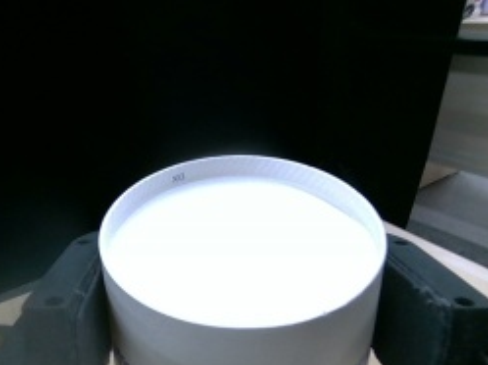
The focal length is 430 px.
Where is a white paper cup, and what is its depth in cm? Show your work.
Position in the image: (242, 238)
Edges: (112, 312), (375, 312)
Span in the image = 375 − 112 = 263 px
True span ≈ 4.7 cm
Distance from the camera = focal length × true span ÷ span in the image = 430 × 4.7 ÷ 263 = 7.7 cm
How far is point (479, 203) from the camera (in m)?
1.810
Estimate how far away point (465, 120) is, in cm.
143.9
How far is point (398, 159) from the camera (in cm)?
134.6
